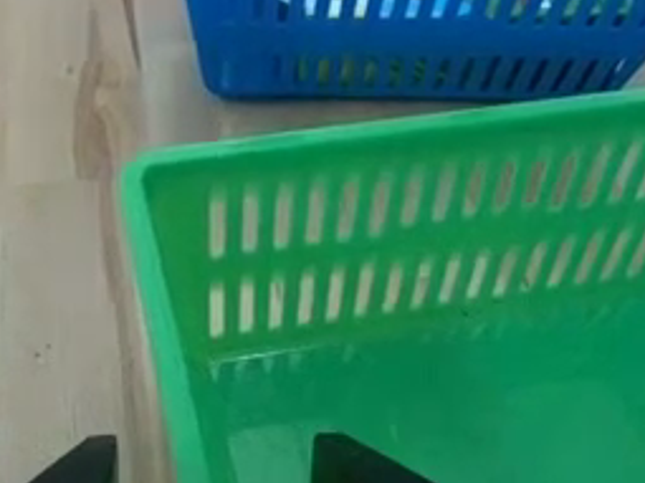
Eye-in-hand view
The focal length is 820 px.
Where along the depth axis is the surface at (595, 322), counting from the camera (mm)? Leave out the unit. 215
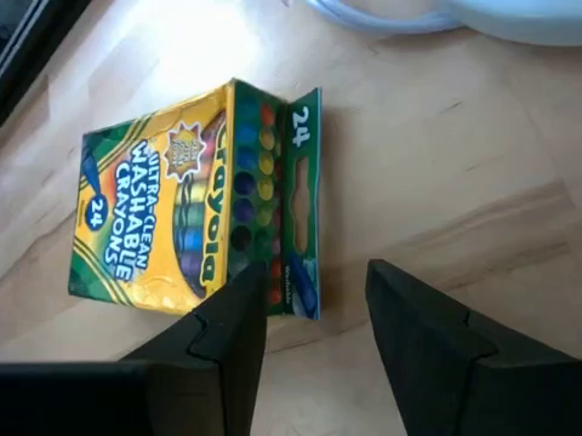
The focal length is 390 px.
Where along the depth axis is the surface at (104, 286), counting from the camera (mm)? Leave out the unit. 142
